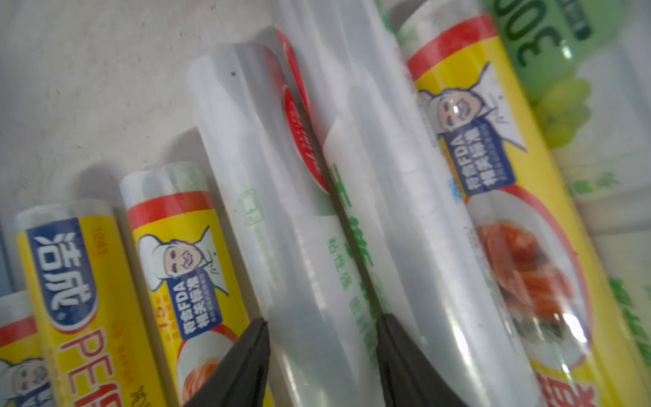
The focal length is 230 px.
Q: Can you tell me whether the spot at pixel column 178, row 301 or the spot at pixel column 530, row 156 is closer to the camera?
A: The spot at pixel column 530, row 156
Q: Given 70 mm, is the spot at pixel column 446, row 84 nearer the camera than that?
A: No
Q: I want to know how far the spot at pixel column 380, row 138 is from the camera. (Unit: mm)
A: 88 mm
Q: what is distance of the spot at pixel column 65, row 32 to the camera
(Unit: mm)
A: 165 mm
